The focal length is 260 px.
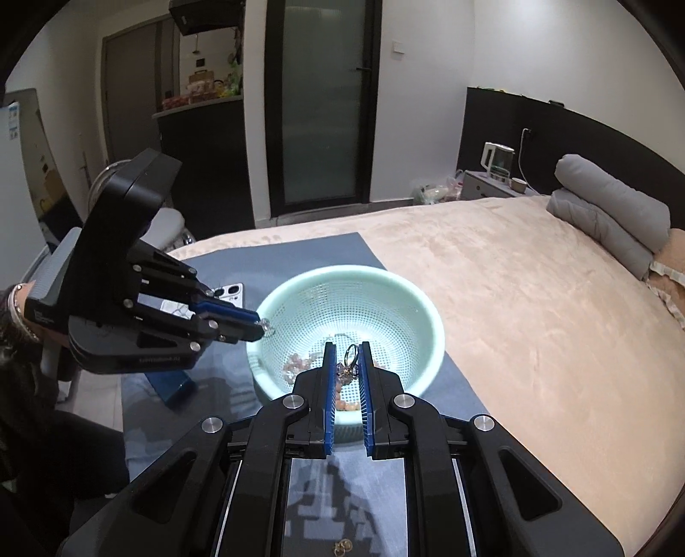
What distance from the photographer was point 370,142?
4.981ft

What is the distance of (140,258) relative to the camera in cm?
15.4

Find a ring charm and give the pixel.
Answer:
(350, 358)

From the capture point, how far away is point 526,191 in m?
1.245

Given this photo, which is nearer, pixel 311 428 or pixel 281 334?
pixel 311 428

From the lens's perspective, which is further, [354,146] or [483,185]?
[354,146]

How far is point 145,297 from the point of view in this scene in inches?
15.75

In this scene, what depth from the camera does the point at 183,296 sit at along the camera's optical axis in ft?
0.580

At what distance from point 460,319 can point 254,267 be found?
0.368 metres

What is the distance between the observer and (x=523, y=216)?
77.5 cm

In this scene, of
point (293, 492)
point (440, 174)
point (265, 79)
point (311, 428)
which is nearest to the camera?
point (311, 428)

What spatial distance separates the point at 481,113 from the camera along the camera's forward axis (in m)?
1.463

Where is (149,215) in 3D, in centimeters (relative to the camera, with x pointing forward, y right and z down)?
(7.9, -7.3, -2.7)

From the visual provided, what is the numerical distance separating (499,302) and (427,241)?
0.751 ft

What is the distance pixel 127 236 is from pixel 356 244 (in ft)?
1.591

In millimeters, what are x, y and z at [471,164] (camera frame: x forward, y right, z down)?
(1746, 1029, -954)

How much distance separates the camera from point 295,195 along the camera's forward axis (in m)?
1.599

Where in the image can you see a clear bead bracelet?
(266, 327)

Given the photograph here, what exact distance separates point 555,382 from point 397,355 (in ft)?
0.842
